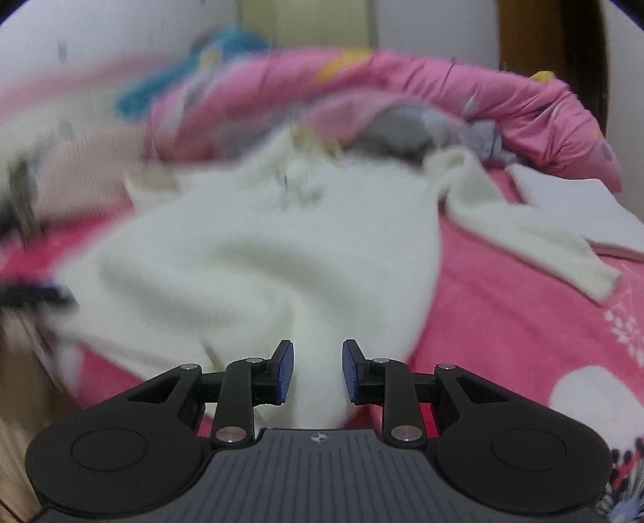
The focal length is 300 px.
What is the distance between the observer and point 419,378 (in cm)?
9.0

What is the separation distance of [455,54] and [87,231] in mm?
2595

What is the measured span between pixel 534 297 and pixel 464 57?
2.48 metres

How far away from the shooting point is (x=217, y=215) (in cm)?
38.2

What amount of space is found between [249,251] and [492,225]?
0.29 metres

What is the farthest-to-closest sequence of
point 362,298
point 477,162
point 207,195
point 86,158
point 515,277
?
point 86,158, point 207,195, point 477,162, point 515,277, point 362,298

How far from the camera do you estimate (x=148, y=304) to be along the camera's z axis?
0.738 ft

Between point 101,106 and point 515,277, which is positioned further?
point 101,106

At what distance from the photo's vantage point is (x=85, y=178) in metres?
0.50

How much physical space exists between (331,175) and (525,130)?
491 millimetres

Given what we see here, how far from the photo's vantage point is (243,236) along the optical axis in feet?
0.92

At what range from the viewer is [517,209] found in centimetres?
34.9

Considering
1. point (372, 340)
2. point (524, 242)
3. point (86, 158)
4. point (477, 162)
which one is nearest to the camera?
point (372, 340)

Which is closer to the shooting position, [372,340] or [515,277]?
[372,340]

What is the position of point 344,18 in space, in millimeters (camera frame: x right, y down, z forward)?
(183, -1896, 1608)

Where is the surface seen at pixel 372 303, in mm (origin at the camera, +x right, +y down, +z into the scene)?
(34, 18, 193)

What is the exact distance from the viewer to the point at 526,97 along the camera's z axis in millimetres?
493

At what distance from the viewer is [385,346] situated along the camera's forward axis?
16.3 centimetres

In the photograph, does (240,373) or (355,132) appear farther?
(355,132)

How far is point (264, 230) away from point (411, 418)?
0.26 metres

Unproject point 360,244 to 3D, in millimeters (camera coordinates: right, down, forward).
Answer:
(38, -29, 280)

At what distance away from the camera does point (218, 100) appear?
580 mm

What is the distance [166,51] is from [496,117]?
1835 millimetres
